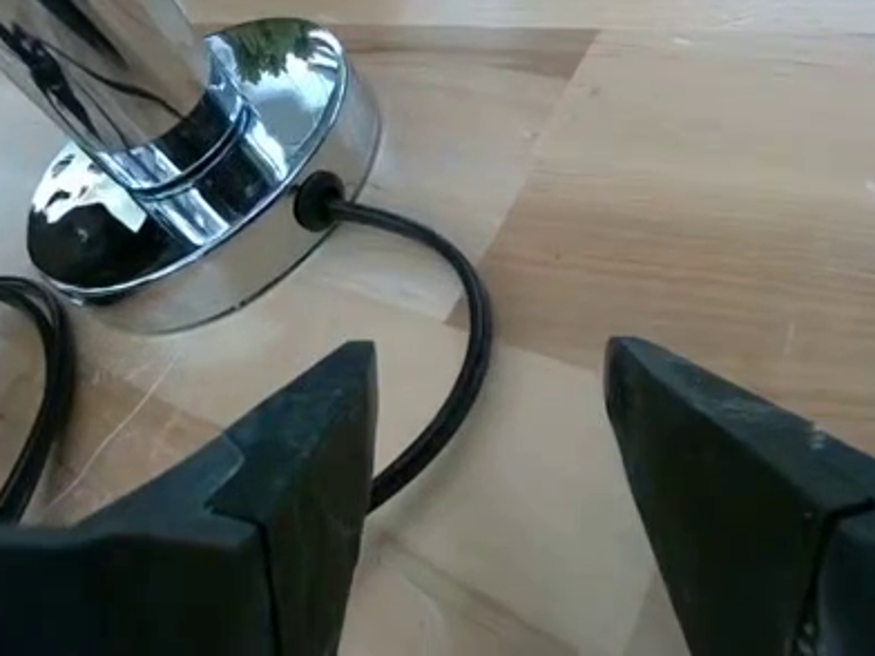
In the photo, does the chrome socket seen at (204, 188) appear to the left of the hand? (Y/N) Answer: Y.
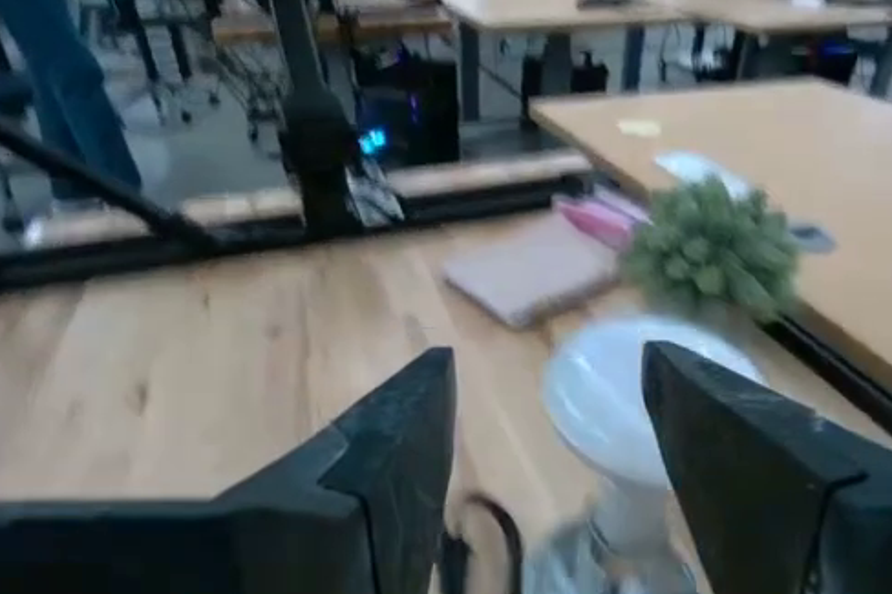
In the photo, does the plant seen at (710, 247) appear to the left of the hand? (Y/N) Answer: N.
